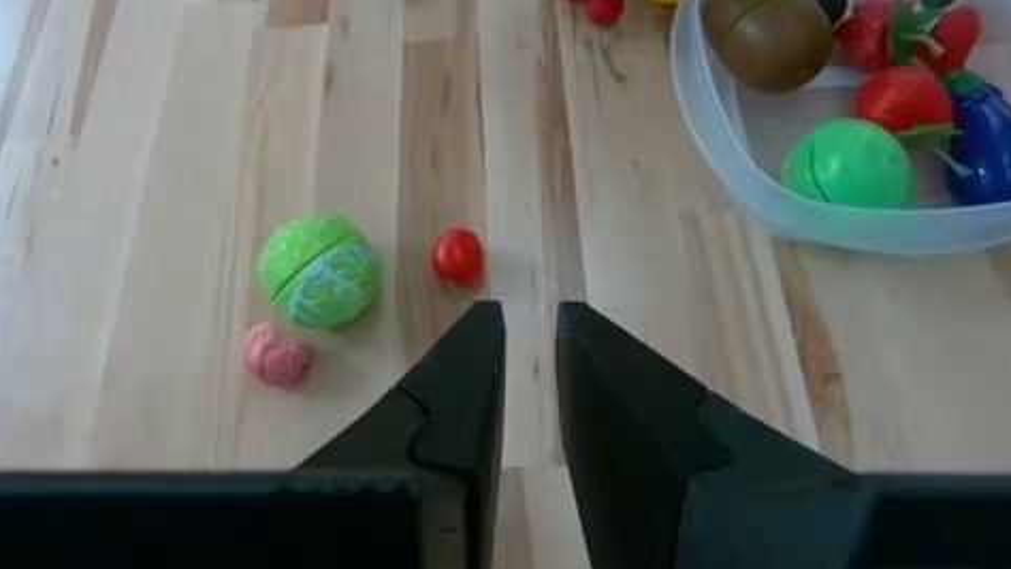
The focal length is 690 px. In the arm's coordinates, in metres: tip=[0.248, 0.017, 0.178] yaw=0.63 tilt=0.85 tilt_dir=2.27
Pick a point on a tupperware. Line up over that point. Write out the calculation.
Tupperware: at (728, 148)
Going straight down, the gripper lands at: (545, 491)
Error right in the picture ≈ 0.089 m
Error up in the picture ≈ 0.141 m
Picture right, in the arm's axes = (cos(yaw), sin(yaw)) = (cos(0.63), sin(0.63)) = (0.808, 0.589)
Picture up, in the arm's axes = (-sin(yaw), cos(yaw)) = (-0.589, 0.808)
Move = error right × picture right + error up × picture up = 0.089 × (0.808, 0.589) + 0.141 × (-0.589, 0.808) = (-0.011, 0.166) m
New position = tip + move = (0.248, 0.017) + (-0.011, 0.166) = (0.237, 0.183) m
Length of the move = √((-0.011)² + 0.166²) = 0.166 m
Lined up before moving (within 0.02 m)? 0.166 ≥ 0.02, so no
